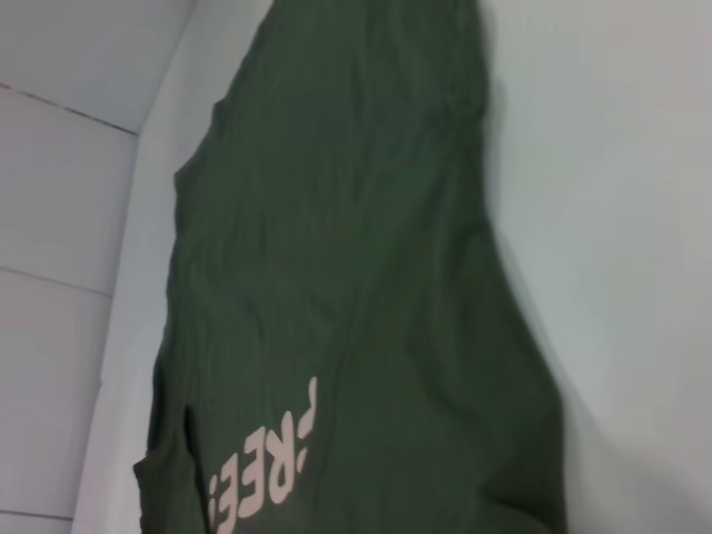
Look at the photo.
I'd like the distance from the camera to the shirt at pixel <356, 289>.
About 0.372 m.
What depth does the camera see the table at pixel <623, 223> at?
That's 0.245 m.
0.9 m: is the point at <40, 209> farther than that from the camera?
yes
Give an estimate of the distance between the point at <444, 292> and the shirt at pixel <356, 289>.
Around 0.077 m, point to point.
